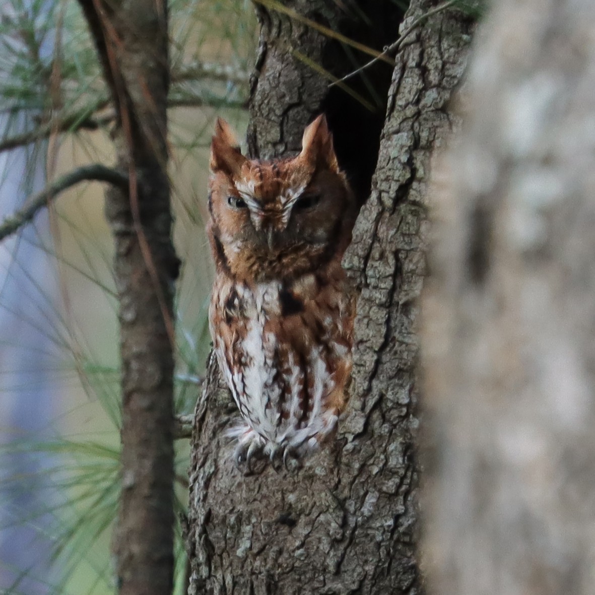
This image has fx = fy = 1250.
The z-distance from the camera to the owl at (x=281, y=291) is 66.1 centimeters.
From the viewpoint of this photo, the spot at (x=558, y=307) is 33.2 centimeters away.
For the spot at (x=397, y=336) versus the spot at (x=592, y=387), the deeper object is the spot at (x=397, y=336).
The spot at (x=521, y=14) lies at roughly 33.8 centimeters from the camera.
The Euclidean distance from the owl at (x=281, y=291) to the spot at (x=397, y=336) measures 12.3 centimeters.
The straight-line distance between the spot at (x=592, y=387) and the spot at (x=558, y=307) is 2.3 centimeters.
